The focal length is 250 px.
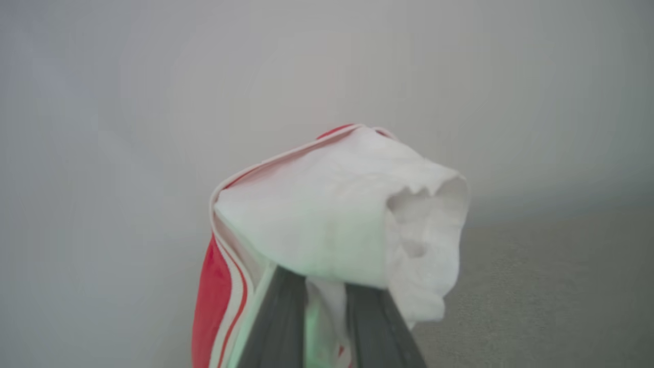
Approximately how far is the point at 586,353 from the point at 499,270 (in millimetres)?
133

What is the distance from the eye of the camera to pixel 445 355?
0.324m

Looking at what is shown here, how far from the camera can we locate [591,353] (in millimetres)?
277

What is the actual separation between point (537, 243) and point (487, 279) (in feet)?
0.369

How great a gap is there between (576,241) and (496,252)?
0.124 m

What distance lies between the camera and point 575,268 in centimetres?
35.7

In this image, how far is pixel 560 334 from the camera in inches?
11.90

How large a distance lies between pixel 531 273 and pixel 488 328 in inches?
4.50

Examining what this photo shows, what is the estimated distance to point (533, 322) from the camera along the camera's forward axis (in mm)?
322

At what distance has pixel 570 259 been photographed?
36.8 centimetres

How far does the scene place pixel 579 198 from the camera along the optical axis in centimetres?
43.8

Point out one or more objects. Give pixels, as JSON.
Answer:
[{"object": "garment", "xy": [332, 220]}]

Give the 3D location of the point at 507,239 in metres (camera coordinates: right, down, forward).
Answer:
(0.309, 0.108, 0.421)

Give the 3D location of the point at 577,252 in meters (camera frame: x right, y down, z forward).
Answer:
(0.392, 0.119, 0.374)

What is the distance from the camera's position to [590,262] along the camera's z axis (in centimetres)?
35.6
